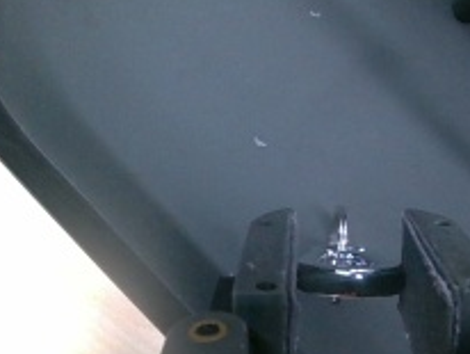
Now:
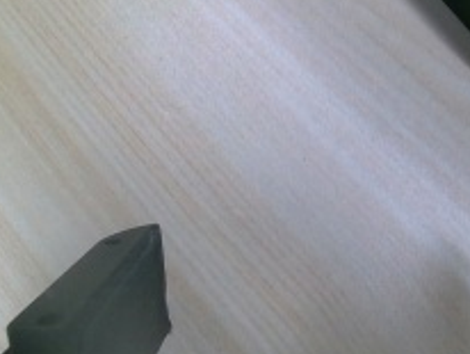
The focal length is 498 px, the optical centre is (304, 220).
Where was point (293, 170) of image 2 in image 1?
out of view
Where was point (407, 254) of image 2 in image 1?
out of view
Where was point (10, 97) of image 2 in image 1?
out of view
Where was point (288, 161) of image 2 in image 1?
out of view
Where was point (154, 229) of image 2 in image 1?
on the gripper
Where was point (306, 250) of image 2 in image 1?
out of view
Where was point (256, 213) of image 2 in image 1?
out of view
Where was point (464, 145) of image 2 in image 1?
out of view
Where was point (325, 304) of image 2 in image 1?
out of view
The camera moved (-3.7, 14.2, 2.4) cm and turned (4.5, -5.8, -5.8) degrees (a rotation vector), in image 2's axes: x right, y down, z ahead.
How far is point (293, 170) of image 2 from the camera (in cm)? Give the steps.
Match in image 1: out of view, so can't triangulate
Estimated depth ≈ 13.7 cm
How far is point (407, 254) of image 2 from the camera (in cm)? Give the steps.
Match in image 1: out of view, so can't triangulate
Estimated depth ≈ 13.3 cm
